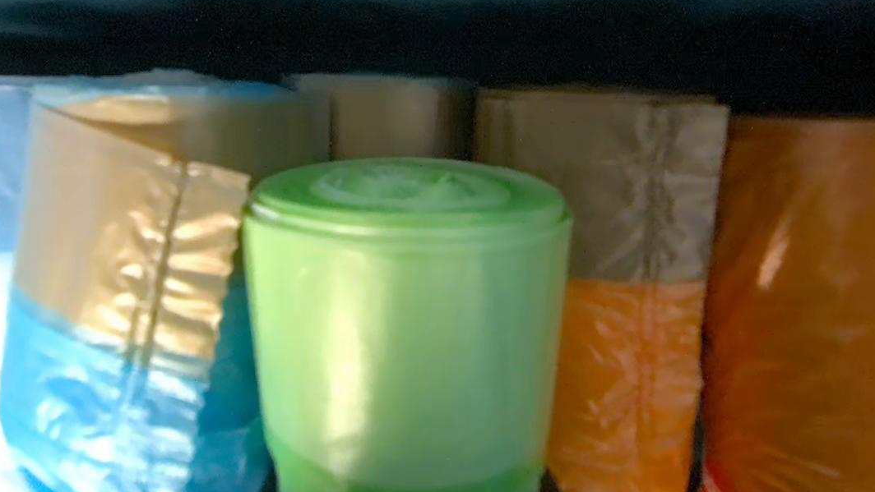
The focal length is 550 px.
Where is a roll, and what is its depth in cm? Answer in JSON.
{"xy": [403, 321], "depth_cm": 6.4}
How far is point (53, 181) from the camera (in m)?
0.08
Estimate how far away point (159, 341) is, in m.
0.07
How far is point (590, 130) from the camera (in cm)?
8.6
